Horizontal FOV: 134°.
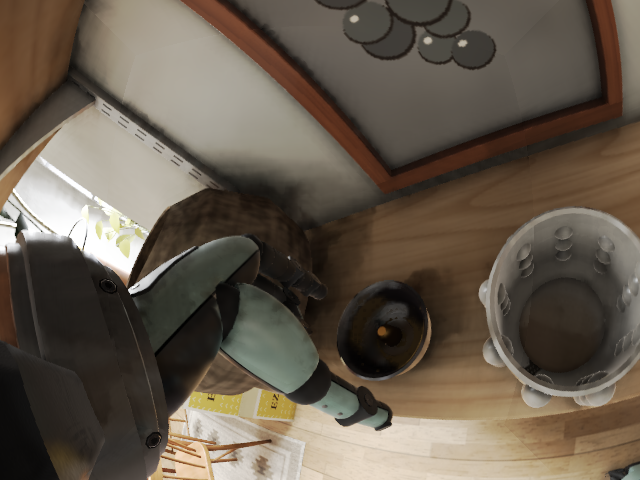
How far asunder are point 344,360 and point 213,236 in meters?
0.152

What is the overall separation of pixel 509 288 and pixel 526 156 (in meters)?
0.159

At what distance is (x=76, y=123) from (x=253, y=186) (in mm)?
328

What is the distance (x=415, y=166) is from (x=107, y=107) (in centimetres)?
38.5

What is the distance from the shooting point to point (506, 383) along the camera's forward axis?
0.147 m

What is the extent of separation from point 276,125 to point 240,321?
0.827 feet

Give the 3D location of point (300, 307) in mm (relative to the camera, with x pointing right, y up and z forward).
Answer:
(-18, -64, 252)

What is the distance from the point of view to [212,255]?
0.279ft

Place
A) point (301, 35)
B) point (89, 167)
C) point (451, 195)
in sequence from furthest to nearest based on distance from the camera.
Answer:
point (89, 167) → point (451, 195) → point (301, 35)

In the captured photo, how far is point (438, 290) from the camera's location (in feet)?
0.745

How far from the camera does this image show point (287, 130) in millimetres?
279

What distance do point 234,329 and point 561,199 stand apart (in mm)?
268

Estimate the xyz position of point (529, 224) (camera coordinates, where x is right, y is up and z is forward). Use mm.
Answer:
(122, 9, 126)

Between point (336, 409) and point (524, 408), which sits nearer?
point (336, 409)

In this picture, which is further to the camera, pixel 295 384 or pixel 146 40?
pixel 146 40

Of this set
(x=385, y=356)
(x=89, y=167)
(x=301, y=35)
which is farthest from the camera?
(x=89, y=167)

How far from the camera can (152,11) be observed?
158mm

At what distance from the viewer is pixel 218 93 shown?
0.803ft

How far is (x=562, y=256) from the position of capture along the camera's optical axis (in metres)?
0.140

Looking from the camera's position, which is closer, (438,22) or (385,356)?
(438,22)

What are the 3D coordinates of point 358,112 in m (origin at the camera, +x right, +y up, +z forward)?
(0.037, 0.121, 0.238)

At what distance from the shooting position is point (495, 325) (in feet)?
0.383

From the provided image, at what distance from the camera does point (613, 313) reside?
0.102 meters
